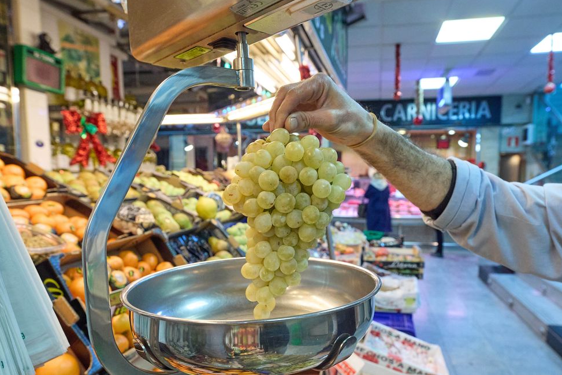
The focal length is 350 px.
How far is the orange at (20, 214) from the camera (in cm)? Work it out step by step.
Endpoints: (10, 212), (29, 214)
Real size ≈ 9.5 cm
Apparent size = √((29 − 10)² + (214 − 212)²) = 19 px
Distance from the camera = focal length × real size / apparent size = 350 × 9.5 / 19 = 175.0 cm
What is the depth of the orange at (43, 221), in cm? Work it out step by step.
Endpoints: (30, 218), (54, 221)
Real size ≈ 12.0 cm
Apparent size = √((54 − 30)² + (221 − 218)²) = 24 px
Distance from the camera = focal length × real size / apparent size = 350 × 12.0 / 24 = 175.0 cm
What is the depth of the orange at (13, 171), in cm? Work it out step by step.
Endpoints: (2, 169), (25, 173)
Real size ≈ 13.6 cm
Apparent size = √((25 − 2)² + (173 − 169)²) = 23 px
Distance from the camera = focal length × real size / apparent size = 350 × 13.6 / 23 = 207.0 cm
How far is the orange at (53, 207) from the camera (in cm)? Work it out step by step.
Endpoints: (40, 204), (64, 210)
Real size ≈ 13.6 cm
Apparent size = √((64 − 40)² + (210 − 204)²) = 25 px
Distance from the camera = focal length × real size / apparent size = 350 × 13.6 / 25 = 190.4 cm
